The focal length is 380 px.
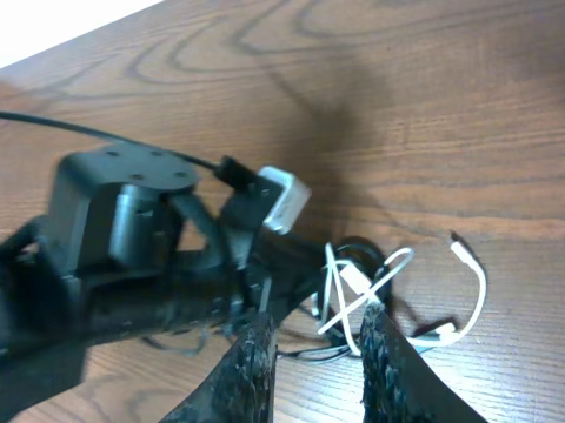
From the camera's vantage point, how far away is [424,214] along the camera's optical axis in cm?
33.2

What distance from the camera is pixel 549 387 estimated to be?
0.267 meters

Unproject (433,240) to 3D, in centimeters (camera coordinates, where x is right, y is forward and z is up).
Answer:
(13.2, 32.5, -2.5)

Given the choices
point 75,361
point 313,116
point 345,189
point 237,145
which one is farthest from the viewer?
point 237,145

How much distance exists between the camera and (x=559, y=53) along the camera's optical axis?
0.955 feet

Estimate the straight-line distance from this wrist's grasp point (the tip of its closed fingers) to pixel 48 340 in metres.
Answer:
0.156

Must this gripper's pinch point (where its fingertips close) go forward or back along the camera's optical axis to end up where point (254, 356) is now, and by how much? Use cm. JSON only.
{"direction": "back", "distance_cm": 2.1}

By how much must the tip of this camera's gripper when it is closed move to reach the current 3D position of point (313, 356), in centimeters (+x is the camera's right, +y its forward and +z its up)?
(2.5, 27.7, -10.7)

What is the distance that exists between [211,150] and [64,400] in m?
0.425

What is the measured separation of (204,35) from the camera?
0.515 m

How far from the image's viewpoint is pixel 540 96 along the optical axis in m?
0.294

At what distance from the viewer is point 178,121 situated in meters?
0.519

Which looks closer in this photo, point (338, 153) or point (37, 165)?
point (338, 153)

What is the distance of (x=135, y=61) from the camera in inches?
23.12

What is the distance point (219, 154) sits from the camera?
472mm

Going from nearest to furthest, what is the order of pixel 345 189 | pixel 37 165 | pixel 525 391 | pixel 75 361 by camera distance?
1. pixel 75 361
2. pixel 525 391
3. pixel 345 189
4. pixel 37 165

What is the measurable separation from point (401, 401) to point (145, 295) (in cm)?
20.7

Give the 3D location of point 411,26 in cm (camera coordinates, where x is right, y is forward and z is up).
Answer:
(12.6, 36.2, 18.1)

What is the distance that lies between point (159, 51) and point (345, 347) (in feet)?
1.565

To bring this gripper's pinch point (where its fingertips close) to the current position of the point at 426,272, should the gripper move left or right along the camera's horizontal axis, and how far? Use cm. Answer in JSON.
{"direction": "right", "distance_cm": 11.9}

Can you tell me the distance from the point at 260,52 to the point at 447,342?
374mm

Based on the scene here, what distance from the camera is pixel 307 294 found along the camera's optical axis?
33.5 cm

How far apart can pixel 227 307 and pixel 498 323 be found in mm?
211

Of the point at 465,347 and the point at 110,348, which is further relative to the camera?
the point at 110,348

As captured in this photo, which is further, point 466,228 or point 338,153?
point 338,153

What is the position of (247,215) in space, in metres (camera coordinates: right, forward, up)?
(-0.025, 0.285, -0.003)

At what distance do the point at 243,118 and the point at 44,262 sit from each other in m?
0.290
